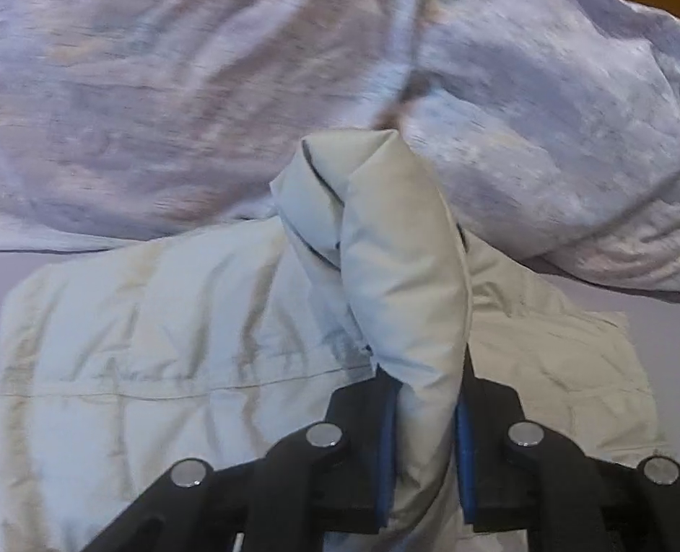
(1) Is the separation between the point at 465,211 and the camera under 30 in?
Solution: yes
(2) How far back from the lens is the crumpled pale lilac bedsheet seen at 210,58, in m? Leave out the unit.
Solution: 0.314
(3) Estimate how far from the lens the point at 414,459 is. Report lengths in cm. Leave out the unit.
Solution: 9.2
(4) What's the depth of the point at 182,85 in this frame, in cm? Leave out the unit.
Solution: 31.6
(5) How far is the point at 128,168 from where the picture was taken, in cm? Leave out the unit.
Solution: 34.9
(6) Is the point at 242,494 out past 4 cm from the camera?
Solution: yes
